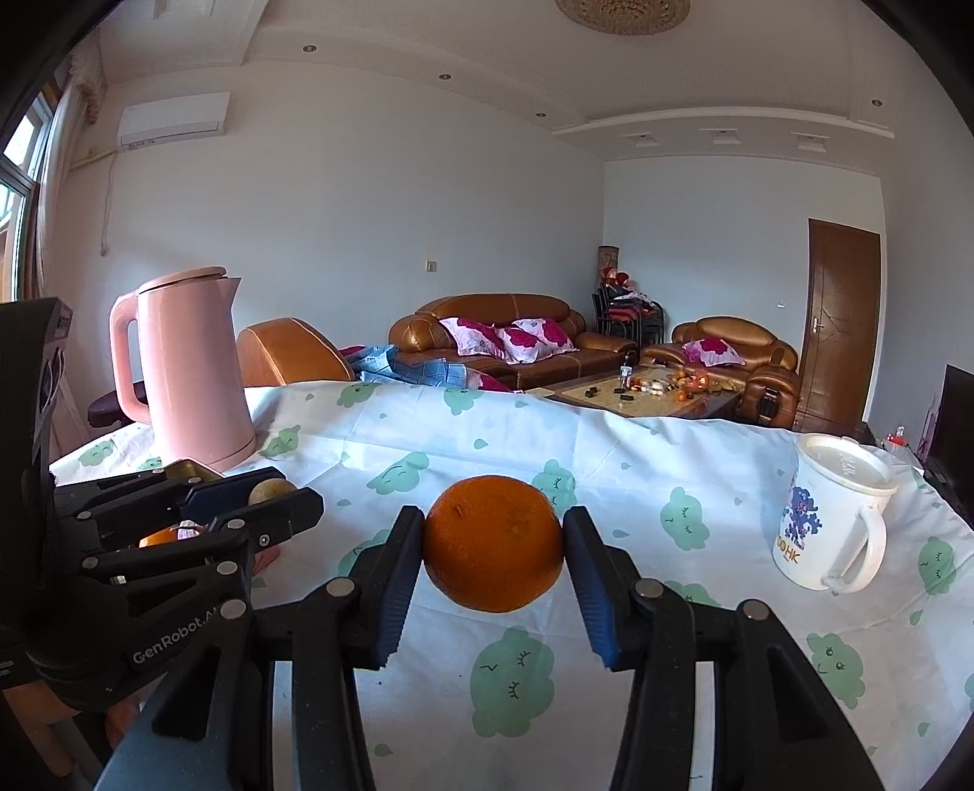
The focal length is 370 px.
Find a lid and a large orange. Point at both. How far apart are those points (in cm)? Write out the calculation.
Lid: at (204, 270), depth ≈ 28.8 cm
Large orange: at (492, 539), depth ≈ 10.3 cm
Difference across the image ≈ 36.2 cm
Depth difference = 28.8 - 10.3 = 18.5 cm
Total distance = √(difference across the image² + depth difference²) = √(36.2² + 18.5²) = 40.7 cm
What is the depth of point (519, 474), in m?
0.348
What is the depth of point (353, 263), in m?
2.396
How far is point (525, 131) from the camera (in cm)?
300.7
